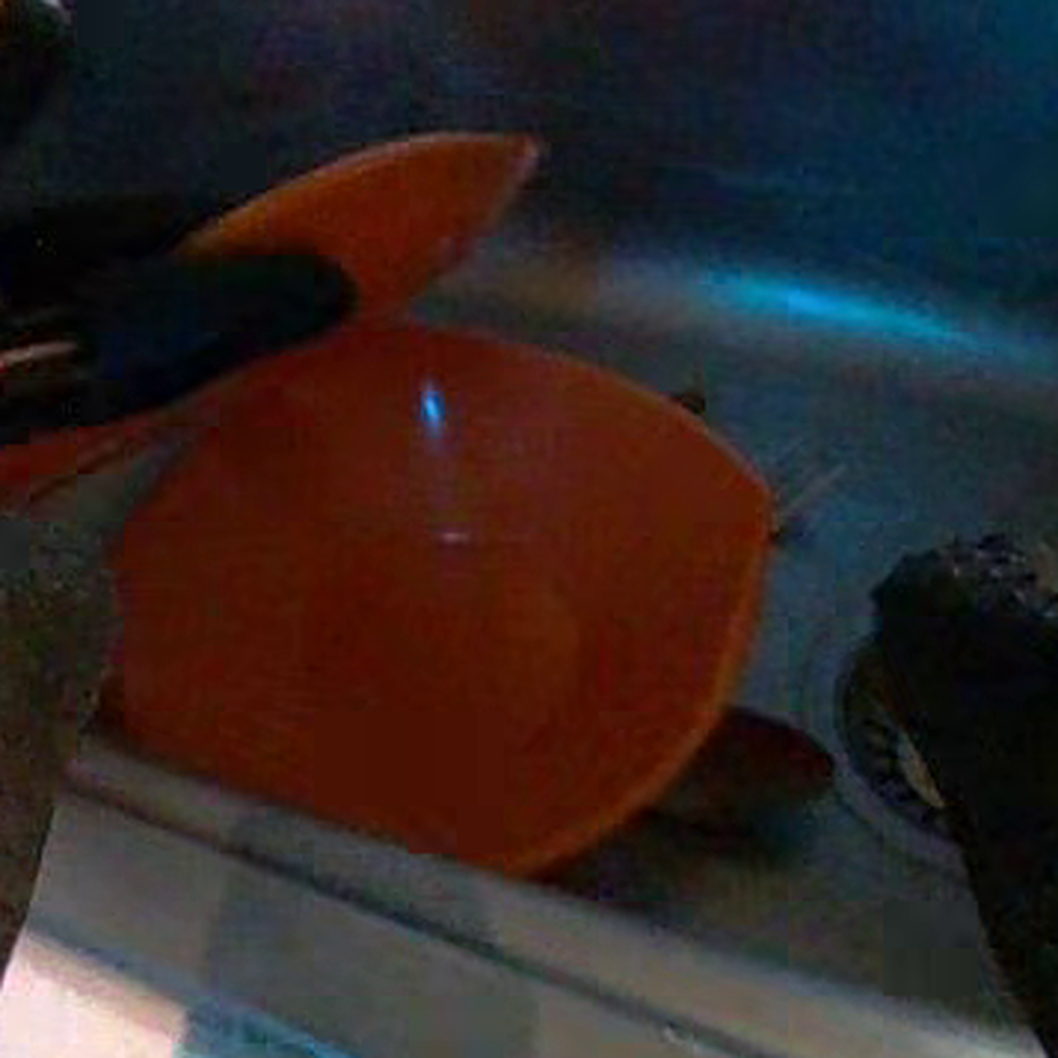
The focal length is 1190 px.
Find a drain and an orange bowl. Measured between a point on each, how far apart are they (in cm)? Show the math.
Drain: pixel (872, 733), depth ≈ 37.2 cm
Orange bowl: pixel (440, 600), depth ≈ 39.3 cm
Offset across the image ≈ 14.1 cm
Depth offset = 39.3 − 37.2 = 2.1 cm
Distance = √(offset across the image² + depth offset²) = √(14.1² + 2.1²) = 14.3 cm
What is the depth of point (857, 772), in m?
0.364
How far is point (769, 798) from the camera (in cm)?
35.4
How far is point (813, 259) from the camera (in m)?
0.459
